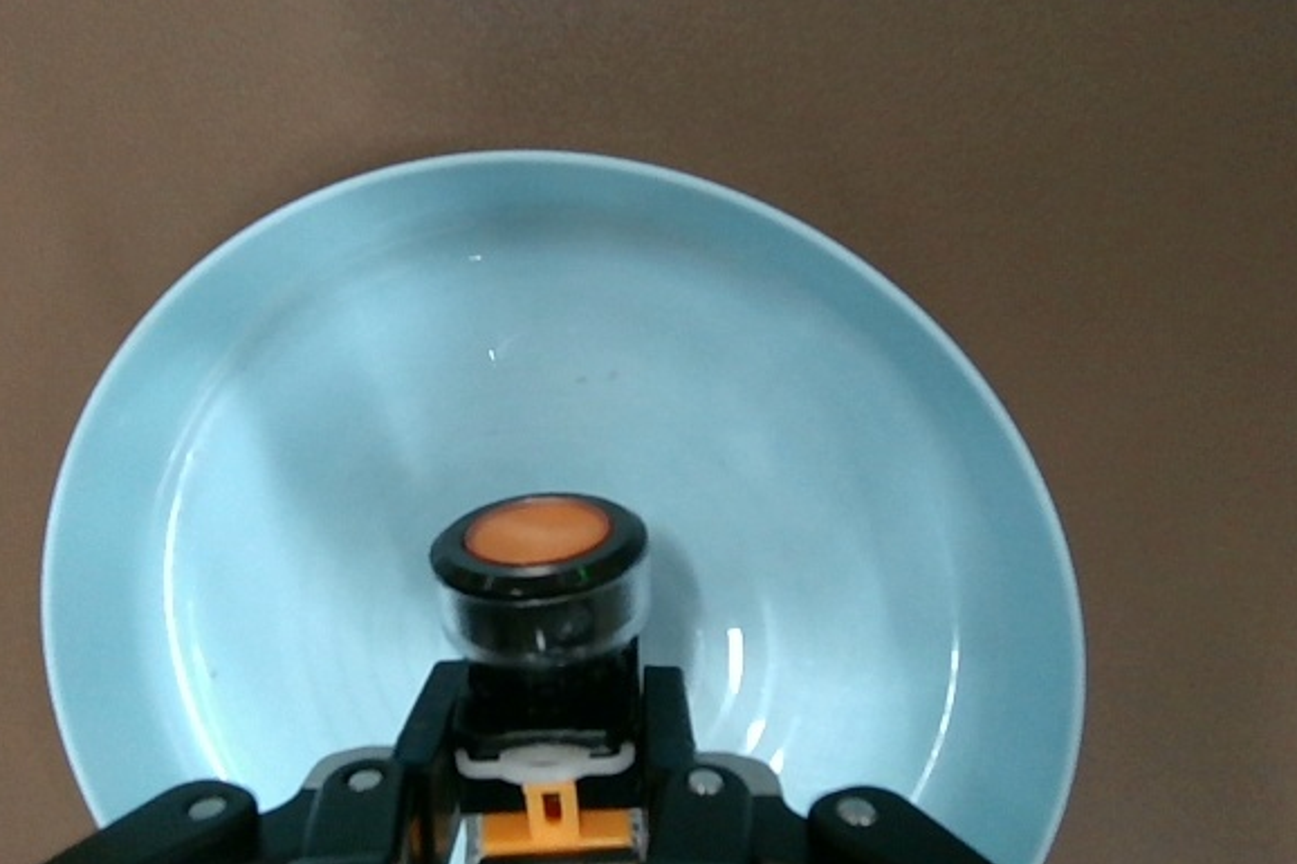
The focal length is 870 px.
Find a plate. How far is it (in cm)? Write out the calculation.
Pixel: (456, 333)
Endpoints: (63, 470), (1060, 533)
Apparent span = √((1060 - 63)² + (533 - 470)²) = 999 px
Actual span ≈ 17.1 cm
Distance from the camera = focal length · actual span / apparent span = 870 · 17.1 / 999 = 14.9 cm
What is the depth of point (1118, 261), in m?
0.145
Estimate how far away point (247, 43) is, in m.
0.156
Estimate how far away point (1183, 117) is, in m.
0.140
